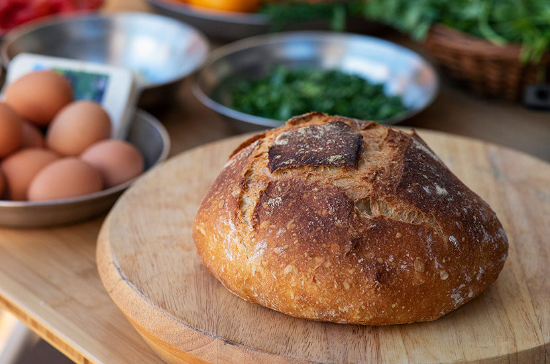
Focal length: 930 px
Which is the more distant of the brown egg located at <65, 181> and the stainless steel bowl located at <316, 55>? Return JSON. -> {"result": "stainless steel bowl"}
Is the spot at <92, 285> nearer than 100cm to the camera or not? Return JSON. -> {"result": true}
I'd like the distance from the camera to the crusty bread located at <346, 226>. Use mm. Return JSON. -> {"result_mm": 585}
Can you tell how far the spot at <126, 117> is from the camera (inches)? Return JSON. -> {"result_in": 31.1}
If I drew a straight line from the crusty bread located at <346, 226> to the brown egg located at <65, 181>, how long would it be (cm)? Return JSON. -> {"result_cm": 23.8}
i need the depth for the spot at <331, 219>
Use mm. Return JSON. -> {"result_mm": 588}
